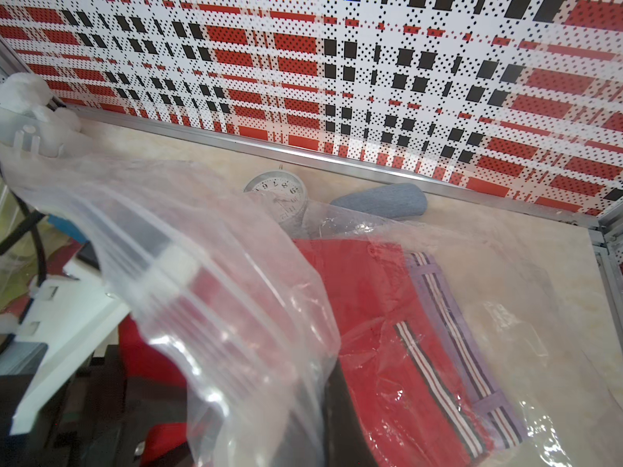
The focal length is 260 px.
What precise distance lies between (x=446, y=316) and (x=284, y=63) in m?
0.435

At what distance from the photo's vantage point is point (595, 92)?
323mm

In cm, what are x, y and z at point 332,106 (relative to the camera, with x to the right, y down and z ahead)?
(3.8, -21.1, 46.2)

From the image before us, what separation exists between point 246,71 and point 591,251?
64.1 centimetres

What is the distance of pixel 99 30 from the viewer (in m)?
0.472

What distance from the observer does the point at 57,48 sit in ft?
1.740

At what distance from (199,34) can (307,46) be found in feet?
0.608

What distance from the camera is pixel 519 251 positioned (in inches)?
16.34

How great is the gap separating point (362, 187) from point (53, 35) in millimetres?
657

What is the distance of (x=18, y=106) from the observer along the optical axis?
1.454 feet

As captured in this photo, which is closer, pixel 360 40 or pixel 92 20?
pixel 360 40

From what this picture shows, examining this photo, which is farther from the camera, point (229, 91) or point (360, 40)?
point (229, 91)

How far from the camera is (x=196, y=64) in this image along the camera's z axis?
47.3 cm

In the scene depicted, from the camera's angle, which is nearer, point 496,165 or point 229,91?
point 496,165

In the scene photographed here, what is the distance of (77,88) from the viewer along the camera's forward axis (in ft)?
1.978

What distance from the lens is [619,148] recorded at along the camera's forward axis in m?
0.358

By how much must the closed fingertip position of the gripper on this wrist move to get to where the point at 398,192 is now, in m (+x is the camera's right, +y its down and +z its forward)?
(0.160, -0.121, 0.387)

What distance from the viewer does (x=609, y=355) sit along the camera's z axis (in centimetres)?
33.2

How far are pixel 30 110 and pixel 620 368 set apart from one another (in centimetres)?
94.8

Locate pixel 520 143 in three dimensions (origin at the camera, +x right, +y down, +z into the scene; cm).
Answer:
(32.9, -13.3, 40.3)

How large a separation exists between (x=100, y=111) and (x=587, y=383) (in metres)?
1.017

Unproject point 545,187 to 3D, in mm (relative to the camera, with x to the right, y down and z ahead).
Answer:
(402, -74, 439)

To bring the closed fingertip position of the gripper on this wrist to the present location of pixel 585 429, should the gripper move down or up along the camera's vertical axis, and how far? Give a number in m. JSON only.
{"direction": "down", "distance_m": 0.156}

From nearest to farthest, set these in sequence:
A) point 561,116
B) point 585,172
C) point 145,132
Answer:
1. point 561,116
2. point 585,172
3. point 145,132

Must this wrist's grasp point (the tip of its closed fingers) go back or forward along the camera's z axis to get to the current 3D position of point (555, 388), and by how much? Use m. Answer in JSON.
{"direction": "forward", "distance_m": 0.216}

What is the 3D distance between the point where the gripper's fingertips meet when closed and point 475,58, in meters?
0.419

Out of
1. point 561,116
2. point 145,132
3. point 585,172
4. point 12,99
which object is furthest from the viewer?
point 145,132
